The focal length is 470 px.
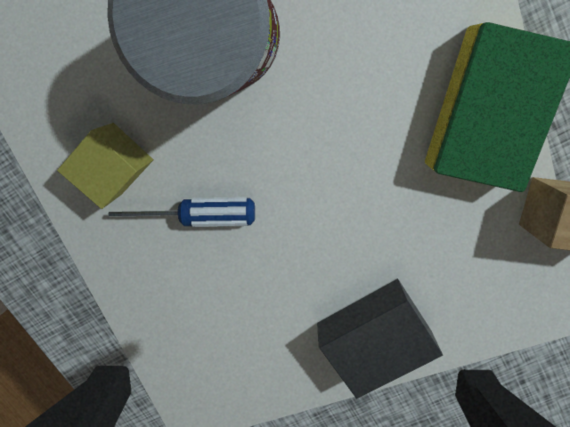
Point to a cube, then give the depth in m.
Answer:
[105, 165], 0.304 m

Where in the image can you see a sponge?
[499,106]

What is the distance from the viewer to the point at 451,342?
1.245ft

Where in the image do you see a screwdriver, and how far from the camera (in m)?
(206, 212), 0.329 m

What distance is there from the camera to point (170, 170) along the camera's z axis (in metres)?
0.343

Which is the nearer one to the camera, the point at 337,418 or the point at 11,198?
the point at 11,198

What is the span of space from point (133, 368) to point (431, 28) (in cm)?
35.4

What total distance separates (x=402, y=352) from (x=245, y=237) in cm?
14.5

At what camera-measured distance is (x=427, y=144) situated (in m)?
0.330

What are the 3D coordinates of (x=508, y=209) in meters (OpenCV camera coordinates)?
(0.164, -0.003, 0.343)

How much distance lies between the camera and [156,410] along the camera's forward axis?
1.353ft

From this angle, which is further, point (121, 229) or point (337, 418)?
point (337, 418)

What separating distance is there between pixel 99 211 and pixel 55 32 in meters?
0.128

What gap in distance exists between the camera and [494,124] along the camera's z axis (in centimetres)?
29.4

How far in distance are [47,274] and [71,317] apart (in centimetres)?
4.1

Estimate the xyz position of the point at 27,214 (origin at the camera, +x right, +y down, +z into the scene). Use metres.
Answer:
(-0.198, 0.001, 0.359)

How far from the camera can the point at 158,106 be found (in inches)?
12.93

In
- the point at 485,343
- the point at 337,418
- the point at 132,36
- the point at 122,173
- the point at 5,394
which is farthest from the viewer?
the point at 5,394

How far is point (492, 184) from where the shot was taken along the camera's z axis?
1.004 ft

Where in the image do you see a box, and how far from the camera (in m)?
[377,339], 0.340 m

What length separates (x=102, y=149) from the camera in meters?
0.301

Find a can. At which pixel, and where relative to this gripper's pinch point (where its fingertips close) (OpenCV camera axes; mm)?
(194, 45), offset (-43, -123, 80)
